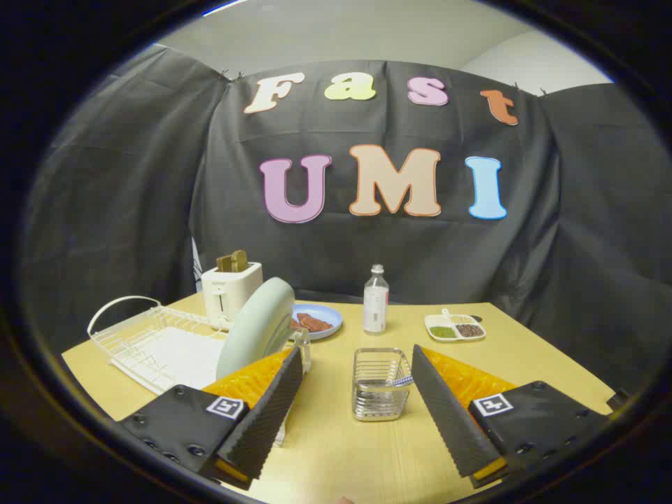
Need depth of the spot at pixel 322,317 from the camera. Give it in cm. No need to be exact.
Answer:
Roughly 65 centimeters
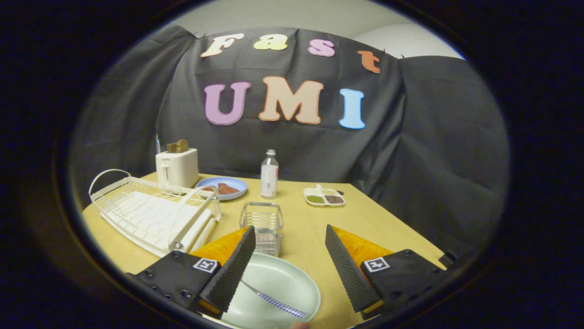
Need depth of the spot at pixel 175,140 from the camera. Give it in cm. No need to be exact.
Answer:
Roughly 76 centimeters
